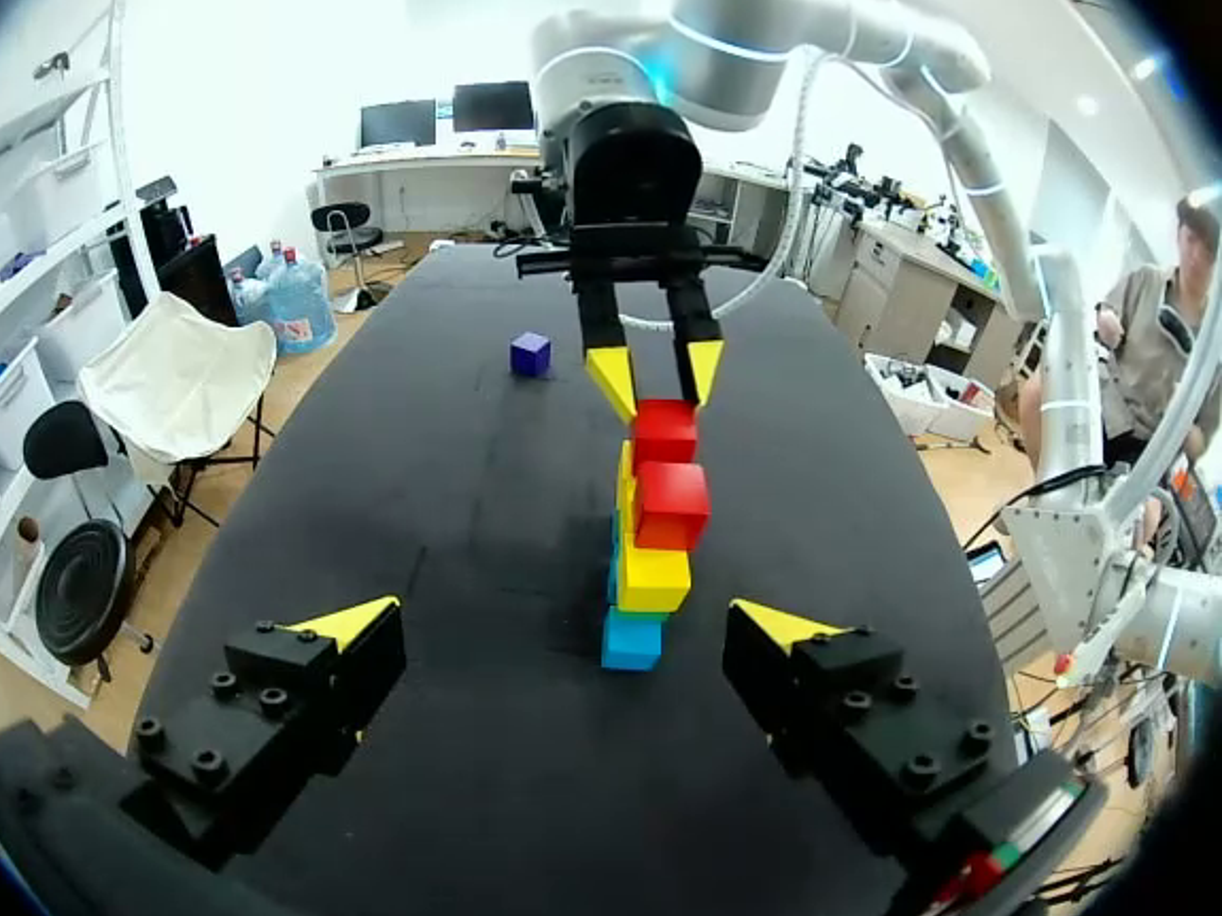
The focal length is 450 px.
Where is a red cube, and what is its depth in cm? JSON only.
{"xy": [672, 509], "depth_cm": 19.3}
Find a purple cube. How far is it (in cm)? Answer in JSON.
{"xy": [530, 349], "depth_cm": 43.9}
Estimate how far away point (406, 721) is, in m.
0.21
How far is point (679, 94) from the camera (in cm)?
26.5
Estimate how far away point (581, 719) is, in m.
0.22
